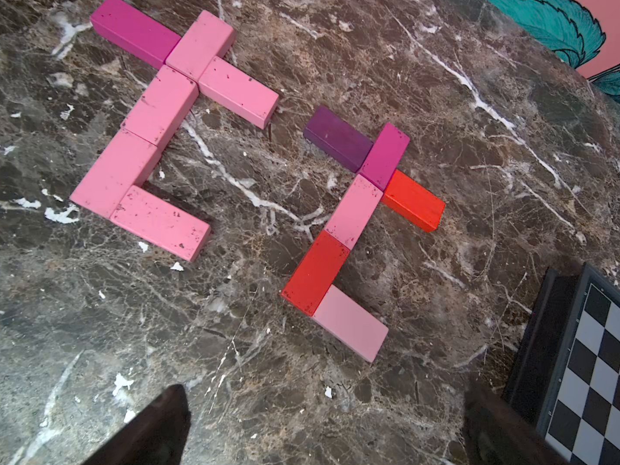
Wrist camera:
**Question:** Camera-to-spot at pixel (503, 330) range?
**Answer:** Around 28.2 centimeters

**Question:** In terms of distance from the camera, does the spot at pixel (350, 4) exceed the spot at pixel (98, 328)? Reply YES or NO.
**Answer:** YES

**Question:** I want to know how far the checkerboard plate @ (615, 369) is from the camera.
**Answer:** Around 25.9 centimeters

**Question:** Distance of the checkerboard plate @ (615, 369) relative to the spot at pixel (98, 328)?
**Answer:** Around 43.9 centimeters

